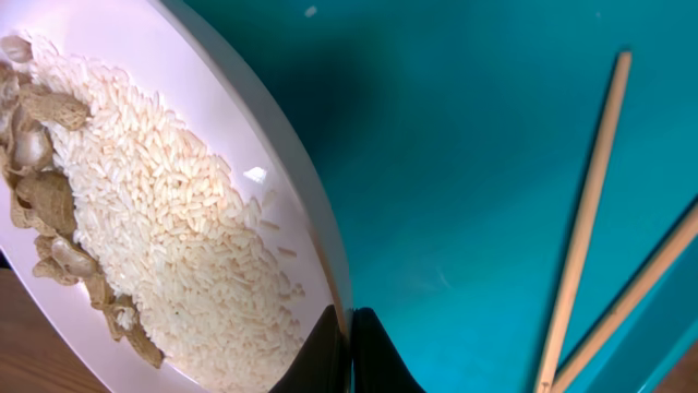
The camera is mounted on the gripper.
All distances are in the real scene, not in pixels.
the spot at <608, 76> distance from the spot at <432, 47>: 7.2 centimeters
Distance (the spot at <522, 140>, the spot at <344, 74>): 8.9 centimeters
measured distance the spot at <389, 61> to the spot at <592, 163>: 10.1 centimeters
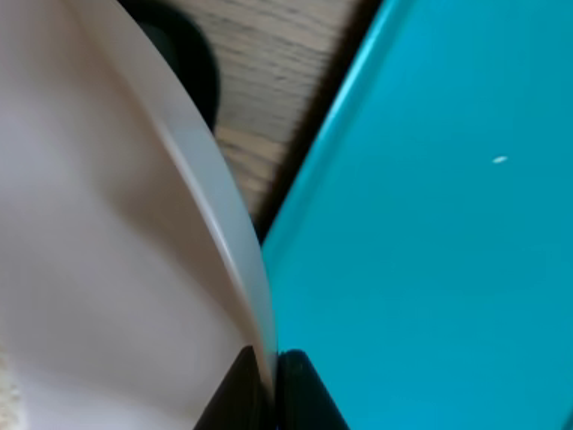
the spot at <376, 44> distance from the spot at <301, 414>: 15.1 centimeters
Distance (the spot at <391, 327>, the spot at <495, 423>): 11.4 centimeters
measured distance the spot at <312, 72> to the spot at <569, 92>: 11.8 centimeters
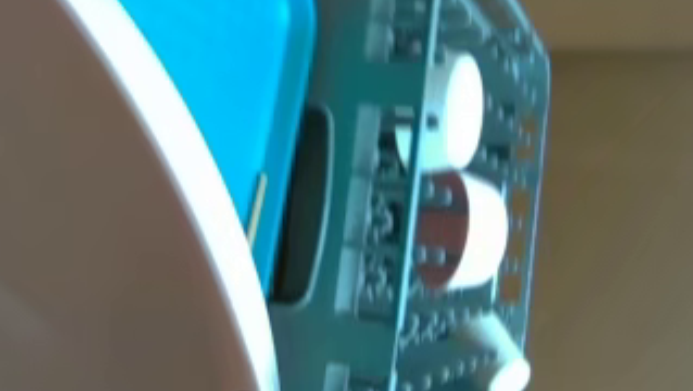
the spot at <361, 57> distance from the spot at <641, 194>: 77.3 centimeters
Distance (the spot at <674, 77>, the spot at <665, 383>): 46.9 centimeters
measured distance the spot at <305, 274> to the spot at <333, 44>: 17.5 centimeters
